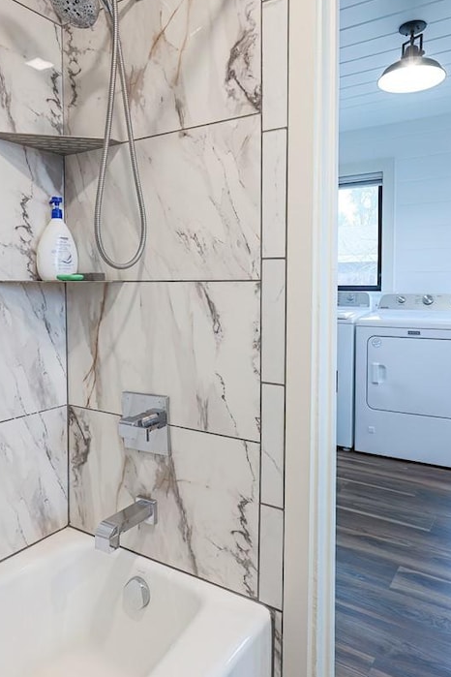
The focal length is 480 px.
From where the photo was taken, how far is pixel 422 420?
3119mm

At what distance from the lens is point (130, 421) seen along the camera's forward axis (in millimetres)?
1280

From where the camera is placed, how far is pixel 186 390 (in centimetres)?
130

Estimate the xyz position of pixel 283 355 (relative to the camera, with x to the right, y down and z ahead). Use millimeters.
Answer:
(134, 40, 1140)

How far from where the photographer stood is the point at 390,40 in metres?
2.49

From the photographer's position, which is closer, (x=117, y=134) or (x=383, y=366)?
(x=117, y=134)

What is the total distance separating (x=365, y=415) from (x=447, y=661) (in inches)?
71.7

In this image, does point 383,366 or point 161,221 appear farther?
point 383,366

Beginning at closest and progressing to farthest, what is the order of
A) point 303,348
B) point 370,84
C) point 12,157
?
point 303,348, point 12,157, point 370,84

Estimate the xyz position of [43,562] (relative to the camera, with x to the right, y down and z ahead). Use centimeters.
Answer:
(-52, 64, 137)

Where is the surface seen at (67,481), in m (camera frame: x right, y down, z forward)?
(-0.52, 0.47, 1.57)

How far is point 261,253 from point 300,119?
1.00 feet

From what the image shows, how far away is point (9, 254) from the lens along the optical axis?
1330 mm

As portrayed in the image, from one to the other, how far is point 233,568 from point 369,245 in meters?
3.30

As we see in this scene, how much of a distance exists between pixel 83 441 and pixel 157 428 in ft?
1.13

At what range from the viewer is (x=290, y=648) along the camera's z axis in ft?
3.91

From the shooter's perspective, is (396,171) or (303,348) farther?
(396,171)

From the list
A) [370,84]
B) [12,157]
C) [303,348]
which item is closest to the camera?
[303,348]

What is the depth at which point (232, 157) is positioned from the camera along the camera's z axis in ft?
3.84

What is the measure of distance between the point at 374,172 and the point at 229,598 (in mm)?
3495

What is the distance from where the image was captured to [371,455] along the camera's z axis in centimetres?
333

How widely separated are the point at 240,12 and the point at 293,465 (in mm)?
1081

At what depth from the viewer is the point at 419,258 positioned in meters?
3.79
